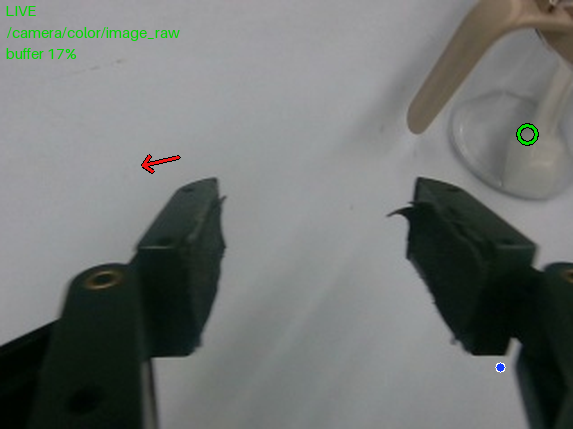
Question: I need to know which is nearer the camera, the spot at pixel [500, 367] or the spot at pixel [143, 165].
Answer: The spot at pixel [500, 367] is the nearer one.

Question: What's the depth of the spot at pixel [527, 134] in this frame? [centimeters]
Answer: I'd say 22.4 centimeters.

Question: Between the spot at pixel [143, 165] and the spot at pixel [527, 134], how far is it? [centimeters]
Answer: 21.4 centimeters

